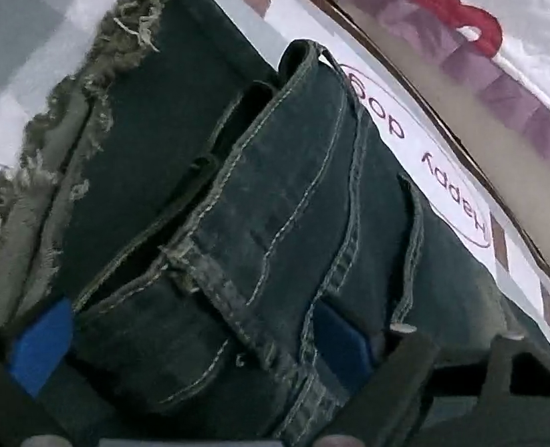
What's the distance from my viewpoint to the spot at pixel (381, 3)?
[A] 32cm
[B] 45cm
B
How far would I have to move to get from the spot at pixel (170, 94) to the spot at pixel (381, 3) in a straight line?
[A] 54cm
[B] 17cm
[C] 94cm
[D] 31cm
D
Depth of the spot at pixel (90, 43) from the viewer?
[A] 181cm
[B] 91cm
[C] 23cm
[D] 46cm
C
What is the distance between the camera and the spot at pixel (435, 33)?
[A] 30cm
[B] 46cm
B
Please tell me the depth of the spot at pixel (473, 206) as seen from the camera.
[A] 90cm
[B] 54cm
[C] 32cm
B
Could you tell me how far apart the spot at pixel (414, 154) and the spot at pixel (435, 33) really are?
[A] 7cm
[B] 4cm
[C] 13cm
C
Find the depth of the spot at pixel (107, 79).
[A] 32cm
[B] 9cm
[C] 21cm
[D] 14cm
C
